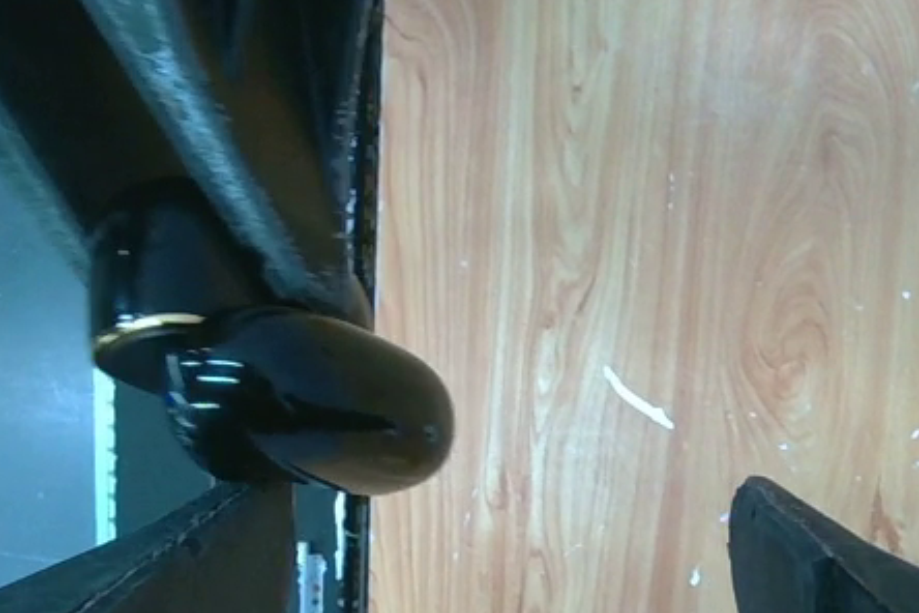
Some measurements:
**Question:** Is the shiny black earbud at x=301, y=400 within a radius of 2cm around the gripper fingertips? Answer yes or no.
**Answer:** No.

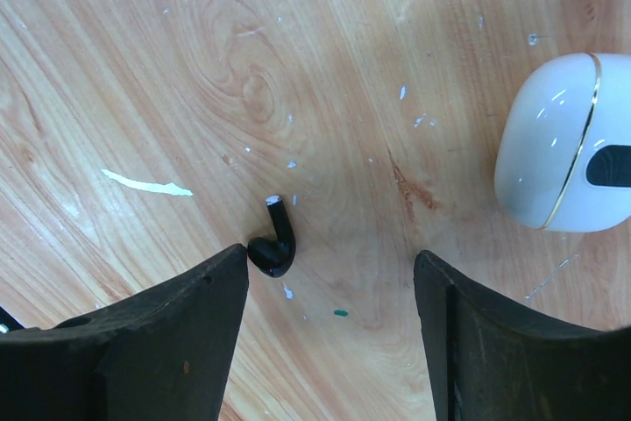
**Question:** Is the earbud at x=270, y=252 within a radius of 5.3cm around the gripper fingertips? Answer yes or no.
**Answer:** Yes.

